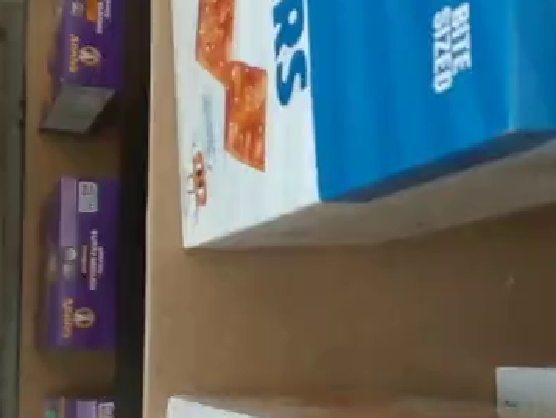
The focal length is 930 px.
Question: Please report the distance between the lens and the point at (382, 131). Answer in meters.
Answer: 0.175 m

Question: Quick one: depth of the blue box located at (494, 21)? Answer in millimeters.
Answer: 139 mm

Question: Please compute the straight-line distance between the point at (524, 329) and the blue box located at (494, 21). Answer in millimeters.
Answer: 250 mm

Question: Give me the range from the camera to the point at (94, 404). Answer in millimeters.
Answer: 752 mm

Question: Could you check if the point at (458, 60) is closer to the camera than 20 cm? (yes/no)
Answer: Yes

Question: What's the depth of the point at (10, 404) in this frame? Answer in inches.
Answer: 39.0 in

